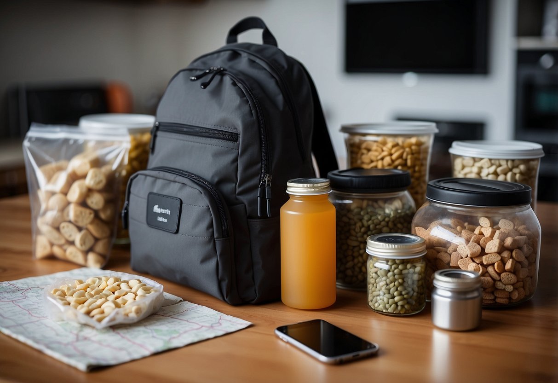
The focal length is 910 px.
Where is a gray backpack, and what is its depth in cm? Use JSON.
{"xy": [227, 169], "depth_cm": 122.6}
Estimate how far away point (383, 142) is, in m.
1.336
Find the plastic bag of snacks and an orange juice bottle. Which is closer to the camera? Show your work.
Plastic bag of snacks: pixel (74, 191), depth ≈ 138.6 cm
Orange juice bottle: pixel (307, 245), depth ≈ 117.5 cm
Compare the depths: 117.5 < 138.6
Closer: orange juice bottle
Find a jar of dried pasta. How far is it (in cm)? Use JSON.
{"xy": [135, 151], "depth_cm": 147.8}
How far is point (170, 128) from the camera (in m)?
1.334
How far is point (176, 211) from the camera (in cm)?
125.9
